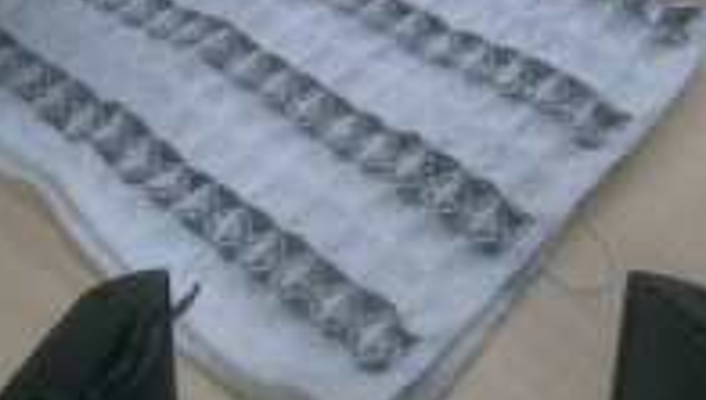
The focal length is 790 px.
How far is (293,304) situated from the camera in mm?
158

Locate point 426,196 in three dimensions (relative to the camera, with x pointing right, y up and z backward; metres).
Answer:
(0.016, 0.000, -0.173)

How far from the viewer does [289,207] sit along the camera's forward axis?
173 mm

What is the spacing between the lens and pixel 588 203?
0.577 ft

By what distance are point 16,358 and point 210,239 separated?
1.84 inches

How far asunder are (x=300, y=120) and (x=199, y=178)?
0.093 ft

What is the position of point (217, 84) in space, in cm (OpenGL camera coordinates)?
(-3.4, 2.8, -19.7)

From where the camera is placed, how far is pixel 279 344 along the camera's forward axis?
0.152m

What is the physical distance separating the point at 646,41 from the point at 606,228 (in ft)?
0.161

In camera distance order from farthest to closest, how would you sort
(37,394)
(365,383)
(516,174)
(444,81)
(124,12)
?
1. (124,12)
2. (444,81)
3. (516,174)
4. (365,383)
5. (37,394)

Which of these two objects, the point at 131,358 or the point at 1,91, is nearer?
the point at 131,358

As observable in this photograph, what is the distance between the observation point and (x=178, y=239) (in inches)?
6.65

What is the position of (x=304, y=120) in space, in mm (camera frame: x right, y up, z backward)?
(-12, 19, -189)

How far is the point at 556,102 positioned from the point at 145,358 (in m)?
0.130

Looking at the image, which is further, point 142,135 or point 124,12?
point 124,12

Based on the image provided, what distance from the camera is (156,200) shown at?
176 mm

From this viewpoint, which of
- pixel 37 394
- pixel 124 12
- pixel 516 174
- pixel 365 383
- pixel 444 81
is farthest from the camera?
pixel 124 12

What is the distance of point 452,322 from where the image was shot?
0.154 meters

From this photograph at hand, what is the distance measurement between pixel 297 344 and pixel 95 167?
0.222ft

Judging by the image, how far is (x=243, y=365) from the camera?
15.0 centimetres

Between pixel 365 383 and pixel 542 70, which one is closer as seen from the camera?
pixel 365 383

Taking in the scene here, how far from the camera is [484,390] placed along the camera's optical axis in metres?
0.149

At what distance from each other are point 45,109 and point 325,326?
0.094 m
